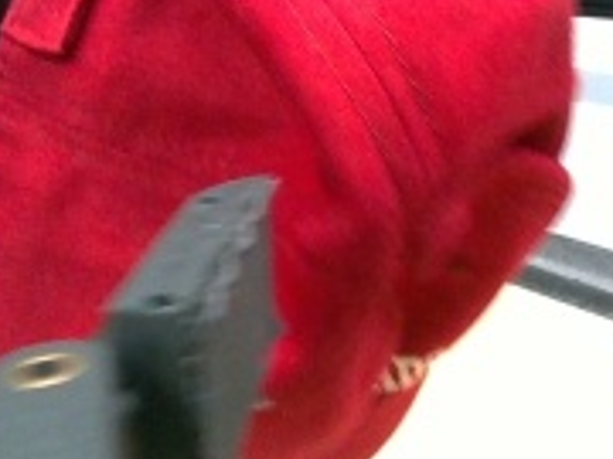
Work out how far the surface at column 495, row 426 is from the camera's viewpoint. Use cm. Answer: Looks like 47.9 centimetres.
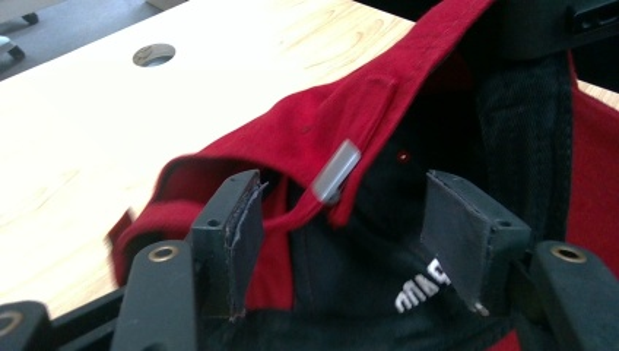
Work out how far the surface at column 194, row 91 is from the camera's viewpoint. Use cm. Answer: Looks like 32.0 centimetres.
